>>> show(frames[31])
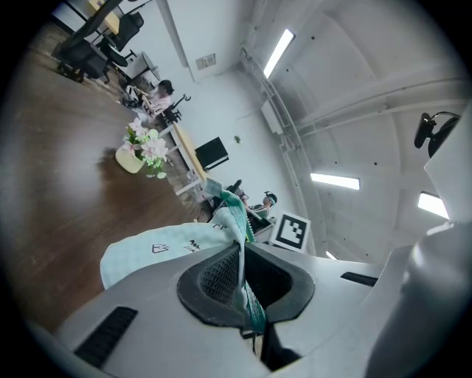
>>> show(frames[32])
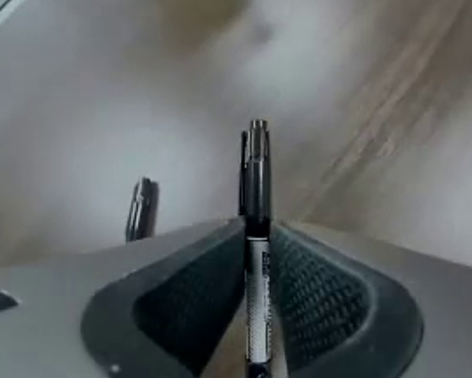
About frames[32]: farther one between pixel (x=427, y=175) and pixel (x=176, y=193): pixel (x=176, y=193)
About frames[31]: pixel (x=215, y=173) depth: 336 centimetres
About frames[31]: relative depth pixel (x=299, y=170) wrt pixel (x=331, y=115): 187 centimetres
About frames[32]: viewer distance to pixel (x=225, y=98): 20 centimetres
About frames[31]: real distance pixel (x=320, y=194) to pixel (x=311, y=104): 301 centimetres
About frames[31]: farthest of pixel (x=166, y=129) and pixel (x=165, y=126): pixel (x=165, y=126)
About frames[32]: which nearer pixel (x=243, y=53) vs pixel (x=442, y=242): pixel (x=442, y=242)
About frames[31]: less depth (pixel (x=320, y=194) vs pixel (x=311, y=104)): pixel (x=311, y=104)
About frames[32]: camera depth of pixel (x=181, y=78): 22 centimetres
